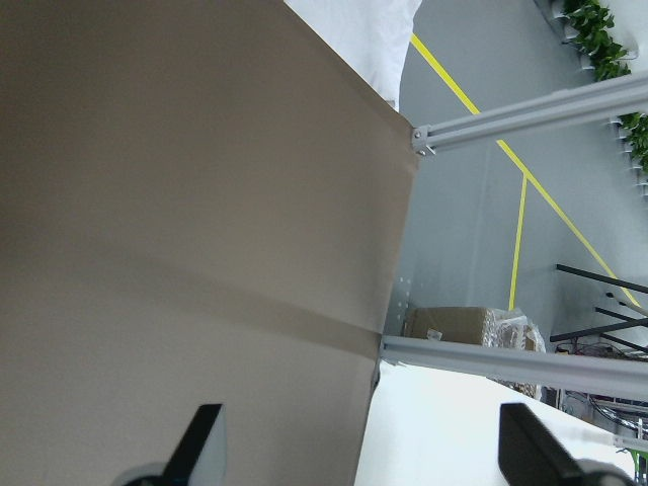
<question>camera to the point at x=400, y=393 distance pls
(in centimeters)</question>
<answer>67.7 centimeters</answer>
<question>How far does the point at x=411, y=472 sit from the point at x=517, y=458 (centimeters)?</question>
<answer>63.5 centimeters</answer>
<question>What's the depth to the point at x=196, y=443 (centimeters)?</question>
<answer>11.2 centimeters</answer>
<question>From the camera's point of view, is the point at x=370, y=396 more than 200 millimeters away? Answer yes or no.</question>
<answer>Yes</answer>
